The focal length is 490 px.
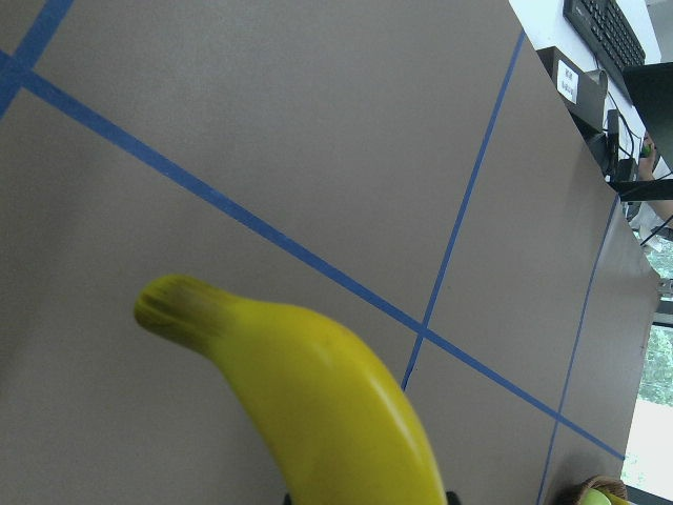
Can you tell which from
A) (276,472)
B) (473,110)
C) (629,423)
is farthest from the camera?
(629,423)

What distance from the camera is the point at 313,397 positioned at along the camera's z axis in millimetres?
130

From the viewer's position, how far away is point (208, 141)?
0.324 metres

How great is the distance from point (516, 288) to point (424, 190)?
0.234 metres

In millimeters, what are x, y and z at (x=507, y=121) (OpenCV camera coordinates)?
(206, -160, 588)

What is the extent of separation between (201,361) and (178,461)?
6.7cm

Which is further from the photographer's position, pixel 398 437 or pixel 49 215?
pixel 49 215

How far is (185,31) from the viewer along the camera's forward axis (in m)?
0.308

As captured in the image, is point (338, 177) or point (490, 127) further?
point (490, 127)

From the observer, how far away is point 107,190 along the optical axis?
28.3cm

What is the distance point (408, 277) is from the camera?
479 mm

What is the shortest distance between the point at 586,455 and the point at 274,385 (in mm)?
903

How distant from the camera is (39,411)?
0.266 m

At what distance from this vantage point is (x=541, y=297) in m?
0.685

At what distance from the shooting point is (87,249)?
27.8 centimetres

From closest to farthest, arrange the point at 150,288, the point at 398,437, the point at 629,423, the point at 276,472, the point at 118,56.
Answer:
the point at 398,437, the point at 150,288, the point at 118,56, the point at 276,472, the point at 629,423

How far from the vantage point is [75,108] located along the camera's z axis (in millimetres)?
268

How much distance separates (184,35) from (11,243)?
0.161 meters

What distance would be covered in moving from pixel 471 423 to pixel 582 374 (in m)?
0.340

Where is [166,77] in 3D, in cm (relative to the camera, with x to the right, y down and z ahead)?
(-10.5, -11.0, 30.2)

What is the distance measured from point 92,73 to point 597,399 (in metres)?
0.925

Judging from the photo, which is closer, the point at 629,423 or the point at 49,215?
the point at 49,215

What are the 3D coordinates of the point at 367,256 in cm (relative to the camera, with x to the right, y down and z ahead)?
(2.8, 0.1, 43.7)
